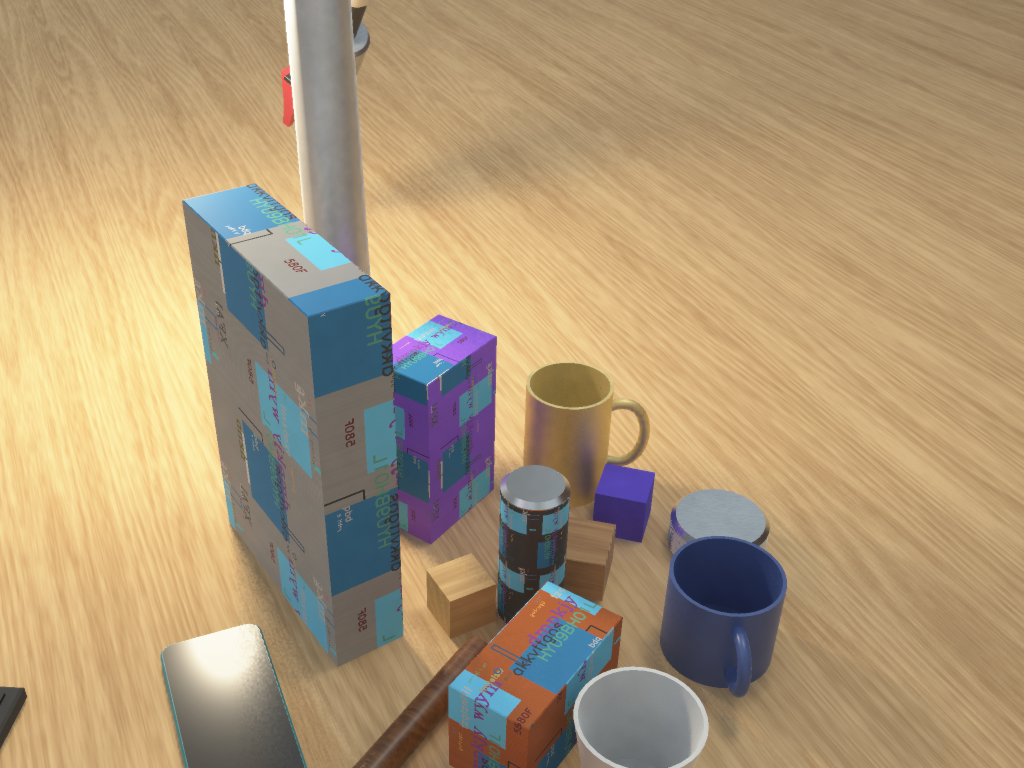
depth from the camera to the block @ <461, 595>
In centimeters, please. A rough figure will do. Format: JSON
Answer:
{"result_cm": 88}
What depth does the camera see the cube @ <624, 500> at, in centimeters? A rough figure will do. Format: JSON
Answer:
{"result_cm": 98}
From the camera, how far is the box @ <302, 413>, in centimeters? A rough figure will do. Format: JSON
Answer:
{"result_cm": 76}
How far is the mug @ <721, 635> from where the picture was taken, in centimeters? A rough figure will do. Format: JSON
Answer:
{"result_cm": 83}
